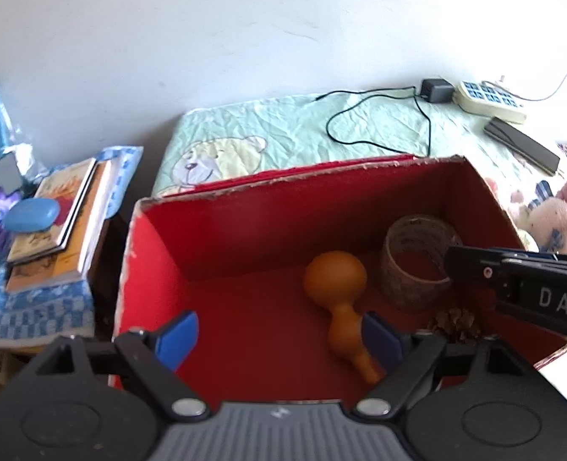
What's the z-distance of the red cardboard box located at (154, 279) from the camera?
(a) 25cm
(b) 43cm
-> a
How far back from the lens is the orange gourd located at (336, 284)?
(a) 14cm
(b) 7cm
(c) 4cm
(d) 27cm
-> d
For the pine cone located at (457, 324) and the point at (299, 105), which is farther from the camera?
(a) the point at (299, 105)
(b) the pine cone located at (457, 324)
-> a
What distance is the point at (421, 162) from the camera at?
(a) 24cm
(b) 16cm
-> a
Not the pixel distance, the real one: how far is the red cardboard box located at (154, 279) from the orange gourd located at (336, 284)?
(a) 25cm
(b) 15cm
-> b
